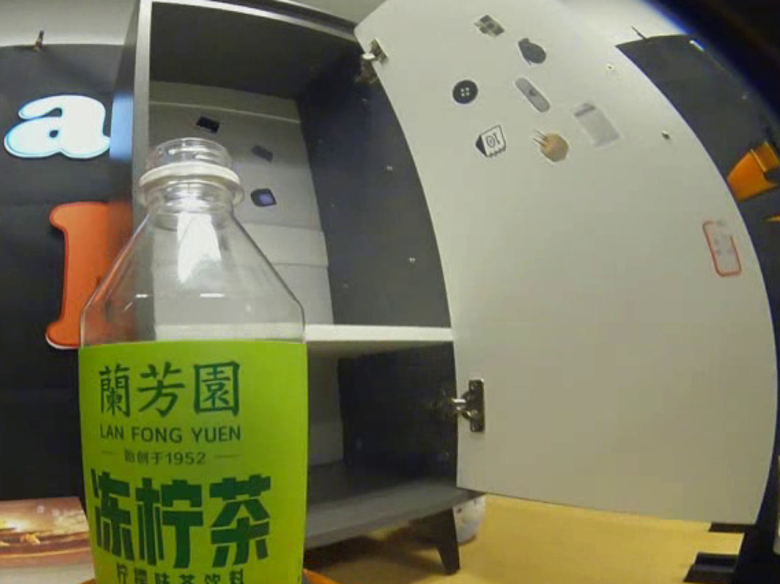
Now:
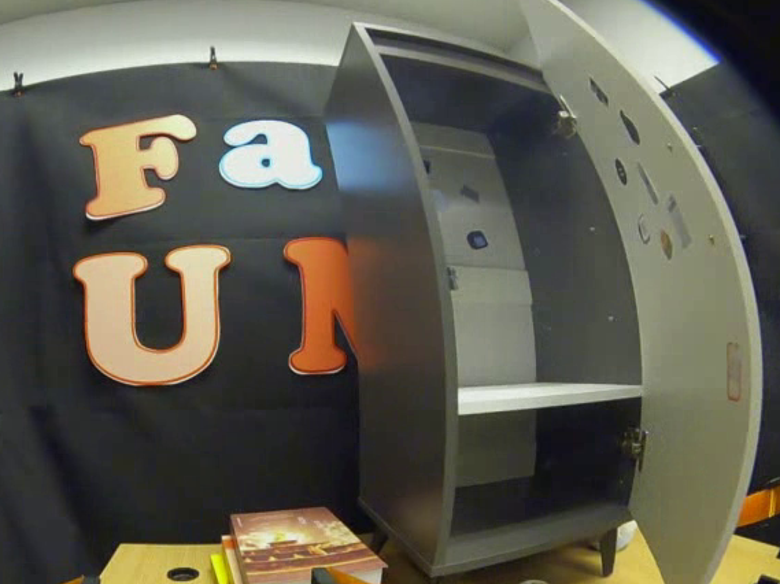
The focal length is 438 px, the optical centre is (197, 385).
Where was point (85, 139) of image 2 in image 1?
out of view
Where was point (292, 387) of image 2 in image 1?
[53, 364]
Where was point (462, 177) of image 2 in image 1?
[255, 137]
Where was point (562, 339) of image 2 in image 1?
[357, 294]
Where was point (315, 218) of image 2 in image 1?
[90, 185]
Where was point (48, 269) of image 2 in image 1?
out of view
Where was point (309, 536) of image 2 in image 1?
[33, 524]
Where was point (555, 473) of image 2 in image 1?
[365, 450]
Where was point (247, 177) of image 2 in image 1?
[31, 148]
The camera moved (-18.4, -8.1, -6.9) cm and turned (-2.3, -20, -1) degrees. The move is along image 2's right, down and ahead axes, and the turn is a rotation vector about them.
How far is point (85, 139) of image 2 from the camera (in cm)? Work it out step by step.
Match in image 1: out of view, so can't triangulate
Estimated depth ≈ 89.8 cm
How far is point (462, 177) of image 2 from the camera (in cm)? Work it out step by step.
Match in image 1: (255, 137)
Lens distortion: too large to triangulate
Estimated depth ≈ 67.0 cm
